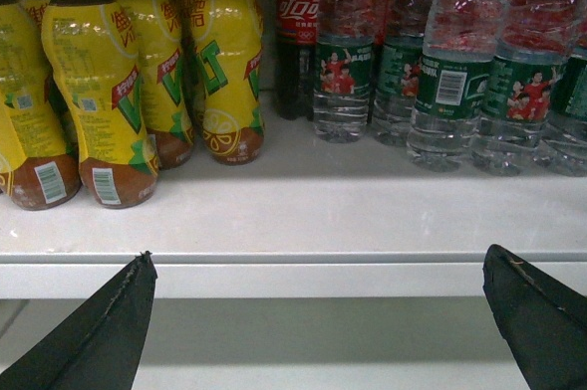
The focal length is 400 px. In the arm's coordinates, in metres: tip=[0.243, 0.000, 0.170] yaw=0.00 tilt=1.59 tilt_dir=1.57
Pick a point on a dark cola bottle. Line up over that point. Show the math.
Dark cola bottle: at (297, 44)
Where the gripper would land: below the picture
Error right in the picture ≈ 0.013 m
Error up in the picture ≈ 0.414 m
Picture right, in the arm's axes = (cos(yaw), sin(yaw)) = (cos(0.00), sin(0.00)) = (1.000, 0.000)
Picture up, in the arm's axes = (-sin(yaw), cos(yaw)) = (0.000, 1.000)
Move = error right · picture right + error up · picture up = 0.013 · (1.000, 0.000) + 0.414 · (0.000, 1.000) = (0.013, 0.414) m
Goal = tip + move = (0.243, 0.000) + (0.013, 0.414) = (0.256, 0.414) m
Distance to move = √(0.013² + 0.414²) = 0.414 m
Lined up to begin with (within 0.02 m)? 0.414 ≥ 0.02, so no
